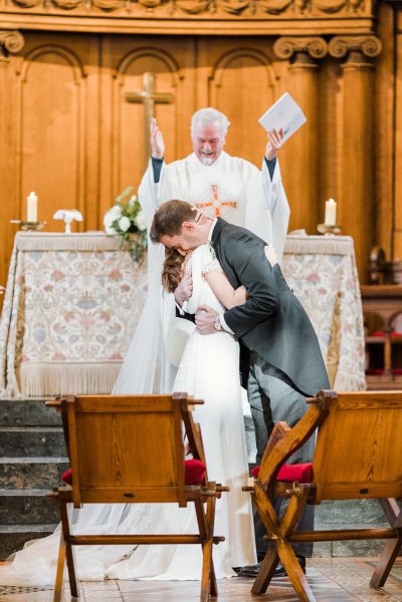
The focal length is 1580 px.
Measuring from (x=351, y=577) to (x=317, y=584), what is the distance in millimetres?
325

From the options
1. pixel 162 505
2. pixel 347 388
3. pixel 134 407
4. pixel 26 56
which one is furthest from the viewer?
pixel 26 56

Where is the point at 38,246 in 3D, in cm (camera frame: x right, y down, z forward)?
(-108, -36, 1052)

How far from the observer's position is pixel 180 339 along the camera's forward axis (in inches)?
341

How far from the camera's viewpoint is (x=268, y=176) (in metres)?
9.75

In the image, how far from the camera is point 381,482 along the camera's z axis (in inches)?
253

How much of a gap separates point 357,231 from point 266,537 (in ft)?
23.6

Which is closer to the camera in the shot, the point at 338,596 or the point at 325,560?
the point at 338,596

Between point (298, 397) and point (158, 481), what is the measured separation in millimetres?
1110

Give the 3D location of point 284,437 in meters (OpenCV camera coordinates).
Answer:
(0.34, 0.56, 6.45)

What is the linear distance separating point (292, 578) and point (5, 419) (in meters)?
3.96

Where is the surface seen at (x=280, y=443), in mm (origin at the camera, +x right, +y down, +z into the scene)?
(328, 588, 6478)

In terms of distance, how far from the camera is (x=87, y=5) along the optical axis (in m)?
13.3

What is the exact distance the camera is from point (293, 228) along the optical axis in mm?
13539

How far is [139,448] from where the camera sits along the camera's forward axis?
20.6ft

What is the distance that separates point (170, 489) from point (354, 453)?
0.75m

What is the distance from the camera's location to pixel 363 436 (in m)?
6.32

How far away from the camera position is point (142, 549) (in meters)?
7.56

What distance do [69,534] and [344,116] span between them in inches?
310

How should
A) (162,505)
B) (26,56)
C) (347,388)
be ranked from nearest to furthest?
(162,505) < (347,388) < (26,56)

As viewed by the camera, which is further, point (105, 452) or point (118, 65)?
point (118, 65)

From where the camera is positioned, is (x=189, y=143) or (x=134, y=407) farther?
(x=189, y=143)

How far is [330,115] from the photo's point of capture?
45.5 feet
